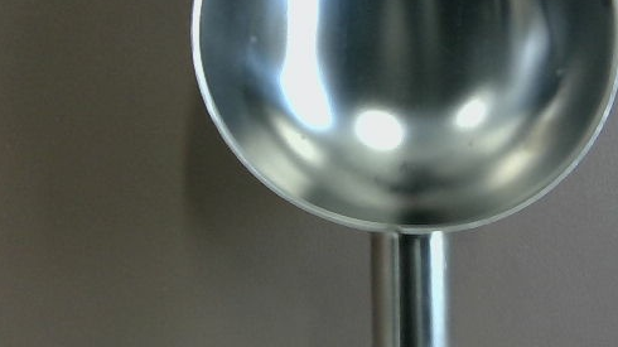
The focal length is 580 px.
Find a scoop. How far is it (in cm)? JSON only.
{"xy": [409, 24], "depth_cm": 14.6}
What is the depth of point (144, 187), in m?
0.183
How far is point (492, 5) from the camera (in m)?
0.146
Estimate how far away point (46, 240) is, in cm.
18.2
